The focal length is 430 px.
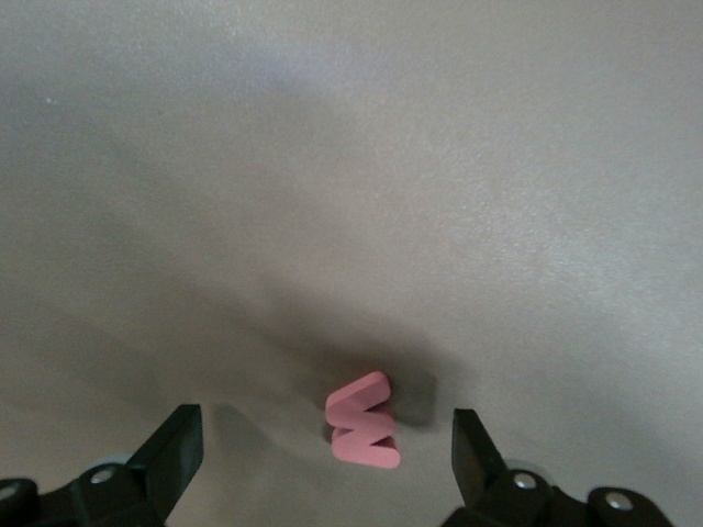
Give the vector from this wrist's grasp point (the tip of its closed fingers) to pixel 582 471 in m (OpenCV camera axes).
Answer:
(0.099, 0.017, 0.001)

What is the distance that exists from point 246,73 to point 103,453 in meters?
0.14

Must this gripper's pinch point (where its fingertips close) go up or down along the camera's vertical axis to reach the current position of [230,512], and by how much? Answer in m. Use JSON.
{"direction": "down", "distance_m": 0.033}

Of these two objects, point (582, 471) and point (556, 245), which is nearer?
point (556, 245)

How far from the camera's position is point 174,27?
0.13 meters

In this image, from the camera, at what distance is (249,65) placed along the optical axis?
129mm

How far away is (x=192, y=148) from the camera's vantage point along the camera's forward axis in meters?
0.13

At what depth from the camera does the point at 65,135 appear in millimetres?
132

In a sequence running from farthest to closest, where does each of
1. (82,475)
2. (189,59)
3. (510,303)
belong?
(510,303) > (189,59) > (82,475)

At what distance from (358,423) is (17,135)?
145 mm

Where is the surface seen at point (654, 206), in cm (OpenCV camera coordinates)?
(10.1, -2.1, 14.2)

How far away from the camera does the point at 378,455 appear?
0.15 meters

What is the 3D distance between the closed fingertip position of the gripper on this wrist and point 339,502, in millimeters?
29

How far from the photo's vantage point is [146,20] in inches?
4.95

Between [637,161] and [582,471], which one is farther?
[582,471]

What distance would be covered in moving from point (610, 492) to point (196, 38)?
0.17 metres

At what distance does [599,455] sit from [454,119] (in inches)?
5.45

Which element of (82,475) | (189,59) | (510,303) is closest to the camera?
(82,475)

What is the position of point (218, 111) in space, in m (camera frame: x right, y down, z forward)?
(-0.043, -0.049, 0.132)

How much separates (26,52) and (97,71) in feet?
0.07

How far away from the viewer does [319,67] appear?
0.426 feet

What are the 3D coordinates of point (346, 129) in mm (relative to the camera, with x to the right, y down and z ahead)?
(-3, -44, 134)

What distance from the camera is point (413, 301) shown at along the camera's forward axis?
14.7 centimetres

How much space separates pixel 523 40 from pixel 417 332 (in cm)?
9.9

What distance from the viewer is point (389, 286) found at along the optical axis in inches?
5.74

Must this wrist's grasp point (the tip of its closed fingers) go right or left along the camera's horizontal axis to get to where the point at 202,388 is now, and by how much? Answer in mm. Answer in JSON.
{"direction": "left", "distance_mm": 44}
